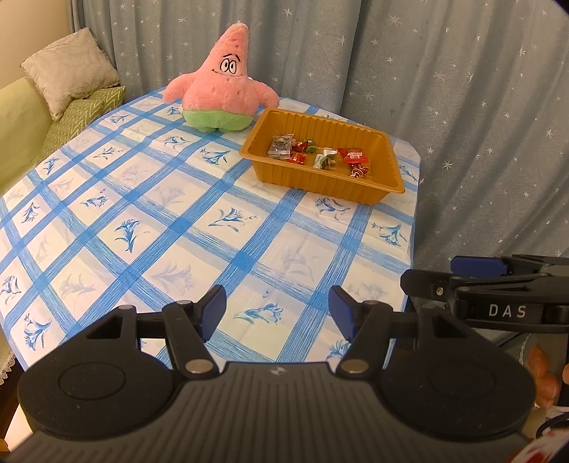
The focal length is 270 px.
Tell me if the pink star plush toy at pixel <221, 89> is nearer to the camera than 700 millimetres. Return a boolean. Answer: True
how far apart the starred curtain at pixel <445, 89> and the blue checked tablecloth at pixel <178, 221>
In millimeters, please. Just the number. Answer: 719
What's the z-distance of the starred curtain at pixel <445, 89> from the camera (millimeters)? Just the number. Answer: 539
